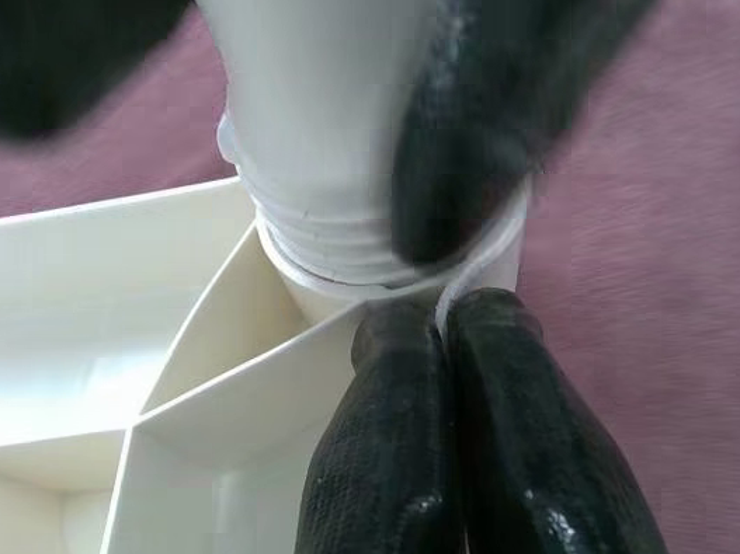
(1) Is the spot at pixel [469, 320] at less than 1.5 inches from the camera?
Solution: no
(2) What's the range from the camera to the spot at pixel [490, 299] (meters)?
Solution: 0.084 meters or so.
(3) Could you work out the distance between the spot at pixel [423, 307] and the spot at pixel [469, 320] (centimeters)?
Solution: Roughly 1.0 centimeters in a straight line.
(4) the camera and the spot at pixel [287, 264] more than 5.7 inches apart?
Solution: no
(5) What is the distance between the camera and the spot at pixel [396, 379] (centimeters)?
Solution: Close to 6.8 centimeters.
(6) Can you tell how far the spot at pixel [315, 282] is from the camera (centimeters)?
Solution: The spot at pixel [315, 282] sits about 10.3 centimeters away.
